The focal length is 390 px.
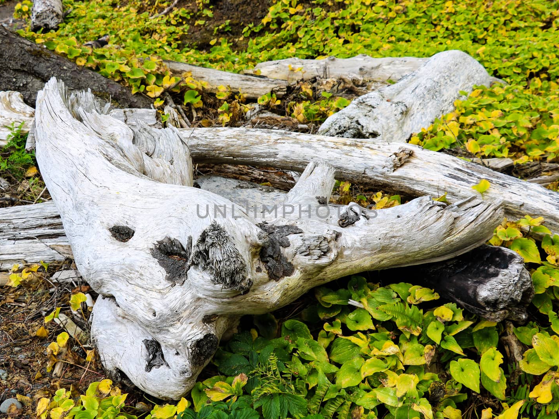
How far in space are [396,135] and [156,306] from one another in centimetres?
336

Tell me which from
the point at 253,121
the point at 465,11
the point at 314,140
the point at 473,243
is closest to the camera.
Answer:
the point at 473,243

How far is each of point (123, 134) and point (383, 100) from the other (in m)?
2.94

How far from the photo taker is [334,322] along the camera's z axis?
8.54 ft

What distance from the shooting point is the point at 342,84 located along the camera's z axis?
5.60m

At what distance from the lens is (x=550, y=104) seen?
4.56 meters

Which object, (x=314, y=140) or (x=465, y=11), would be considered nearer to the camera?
(x=314, y=140)

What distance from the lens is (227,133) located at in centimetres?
393

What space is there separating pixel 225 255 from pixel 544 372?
194 cm

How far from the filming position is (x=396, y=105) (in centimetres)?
460

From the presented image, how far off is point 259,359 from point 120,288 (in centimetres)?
96

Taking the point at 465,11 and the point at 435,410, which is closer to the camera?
the point at 435,410

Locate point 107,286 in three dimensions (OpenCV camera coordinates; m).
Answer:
(-1.11, 0.49, 2.52)

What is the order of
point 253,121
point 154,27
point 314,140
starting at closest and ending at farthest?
1. point 314,140
2. point 253,121
3. point 154,27

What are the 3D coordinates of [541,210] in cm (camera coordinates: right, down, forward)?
(207, 1, 304)

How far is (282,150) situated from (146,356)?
7.08ft

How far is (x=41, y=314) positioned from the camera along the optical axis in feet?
10.0

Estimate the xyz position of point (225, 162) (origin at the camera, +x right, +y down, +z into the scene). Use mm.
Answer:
(-549, -482, 3972)

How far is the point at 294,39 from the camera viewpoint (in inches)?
301

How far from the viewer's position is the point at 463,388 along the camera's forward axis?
7.85ft

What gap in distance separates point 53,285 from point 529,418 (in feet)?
11.5

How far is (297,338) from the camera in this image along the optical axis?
2534 millimetres

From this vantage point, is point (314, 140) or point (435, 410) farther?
point (314, 140)
